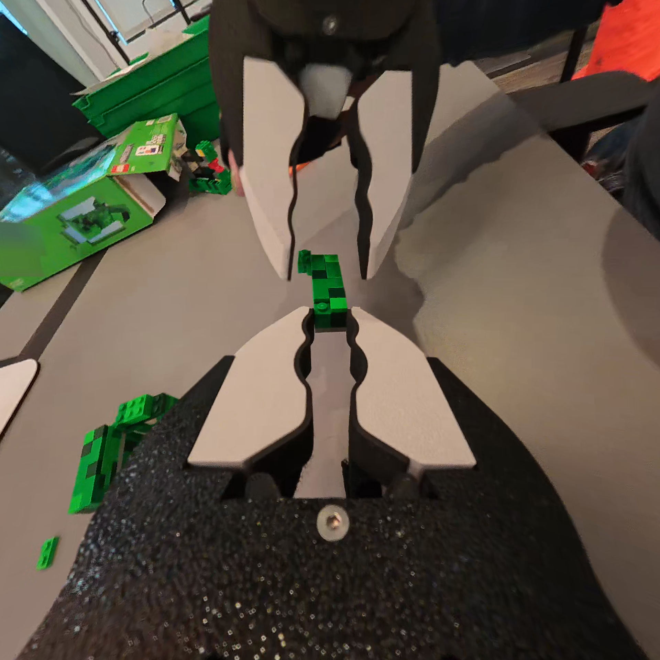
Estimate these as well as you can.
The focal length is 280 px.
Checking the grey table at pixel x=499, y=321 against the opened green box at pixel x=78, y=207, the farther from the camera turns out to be the opened green box.
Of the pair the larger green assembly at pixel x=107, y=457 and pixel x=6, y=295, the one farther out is pixel x=6, y=295.
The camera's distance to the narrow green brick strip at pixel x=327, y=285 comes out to 6 inches.
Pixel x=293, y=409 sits 3 inches from the camera.
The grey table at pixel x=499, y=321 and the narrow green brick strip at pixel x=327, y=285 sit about 4 inches from each other.
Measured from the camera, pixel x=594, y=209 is 7 inches away.
